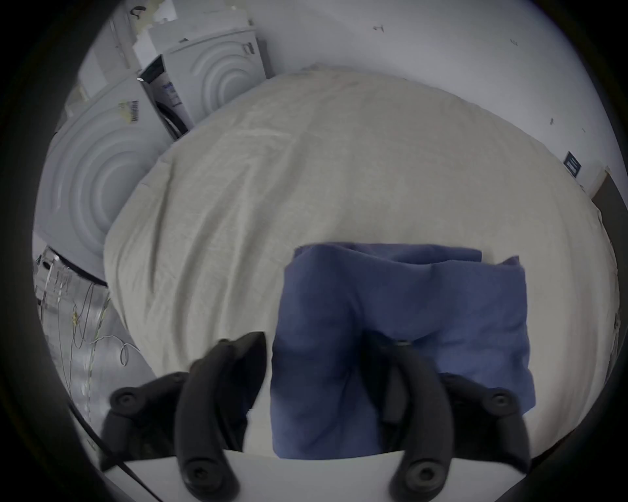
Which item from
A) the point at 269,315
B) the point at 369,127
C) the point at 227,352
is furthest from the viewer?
the point at 369,127

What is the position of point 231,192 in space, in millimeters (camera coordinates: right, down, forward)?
(-115, -81, 231)

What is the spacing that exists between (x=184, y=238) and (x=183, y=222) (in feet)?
0.101

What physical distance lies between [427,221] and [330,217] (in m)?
0.109

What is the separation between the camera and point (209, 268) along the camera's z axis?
7.29 inches

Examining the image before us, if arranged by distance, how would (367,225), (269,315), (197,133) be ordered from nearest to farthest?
(269,315) < (367,225) < (197,133)

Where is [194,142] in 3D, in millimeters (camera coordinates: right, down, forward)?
(-299, -272, 347)

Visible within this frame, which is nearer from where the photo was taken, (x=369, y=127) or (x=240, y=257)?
(x=240, y=257)

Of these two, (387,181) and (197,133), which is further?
(197,133)

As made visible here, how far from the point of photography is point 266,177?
0.234 meters

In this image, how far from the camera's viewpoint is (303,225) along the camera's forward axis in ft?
0.635

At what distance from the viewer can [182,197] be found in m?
0.249

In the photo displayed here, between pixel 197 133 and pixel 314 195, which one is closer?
pixel 314 195

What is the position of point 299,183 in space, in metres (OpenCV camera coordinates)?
(-0.019, -0.085, 0.221)

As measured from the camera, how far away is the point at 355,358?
11.2cm

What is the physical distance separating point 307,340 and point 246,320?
0.082m

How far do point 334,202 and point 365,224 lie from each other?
43mm

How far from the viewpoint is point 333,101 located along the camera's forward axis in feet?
1.110

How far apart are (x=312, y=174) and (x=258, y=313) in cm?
17.7

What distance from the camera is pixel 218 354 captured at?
0.230 ft

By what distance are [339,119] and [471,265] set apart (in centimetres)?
32.2

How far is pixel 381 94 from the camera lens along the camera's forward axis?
362 mm

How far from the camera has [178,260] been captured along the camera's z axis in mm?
196
